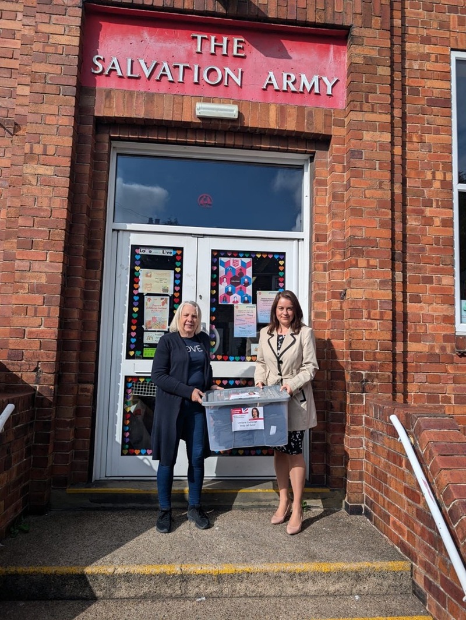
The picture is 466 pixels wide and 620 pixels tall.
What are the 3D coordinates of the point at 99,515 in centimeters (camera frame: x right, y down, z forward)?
(-109, 167, 372)

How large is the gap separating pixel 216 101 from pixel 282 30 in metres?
0.97

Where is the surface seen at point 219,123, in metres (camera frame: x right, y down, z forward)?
(-0.13, -1.74, 4.25)

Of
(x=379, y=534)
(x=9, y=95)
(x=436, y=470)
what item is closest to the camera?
(x=436, y=470)

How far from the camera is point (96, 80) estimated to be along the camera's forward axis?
421 centimetres

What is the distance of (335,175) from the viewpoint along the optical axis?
14.2ft

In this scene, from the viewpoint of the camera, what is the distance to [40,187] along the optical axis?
155 inches

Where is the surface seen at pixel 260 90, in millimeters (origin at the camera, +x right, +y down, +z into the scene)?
(263, -2093, 4348)

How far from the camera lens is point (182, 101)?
423 cm

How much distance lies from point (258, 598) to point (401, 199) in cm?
350

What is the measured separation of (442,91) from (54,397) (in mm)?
4650

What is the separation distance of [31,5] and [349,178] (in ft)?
10.9

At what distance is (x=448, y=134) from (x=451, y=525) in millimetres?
3604

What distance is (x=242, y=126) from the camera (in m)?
4.28

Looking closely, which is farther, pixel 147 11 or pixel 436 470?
pixel 147 11

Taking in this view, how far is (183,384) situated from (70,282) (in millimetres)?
1430

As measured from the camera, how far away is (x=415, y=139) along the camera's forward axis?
4457mm

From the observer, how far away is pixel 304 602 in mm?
2838

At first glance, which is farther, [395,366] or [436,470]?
[395,366]

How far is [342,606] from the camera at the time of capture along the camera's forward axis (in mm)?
2807

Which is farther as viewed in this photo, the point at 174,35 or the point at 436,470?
the point at 174,35

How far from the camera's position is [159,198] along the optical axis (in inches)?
177

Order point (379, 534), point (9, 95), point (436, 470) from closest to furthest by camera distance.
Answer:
point (436, 470) < point (379, 534) < point (9, 95)
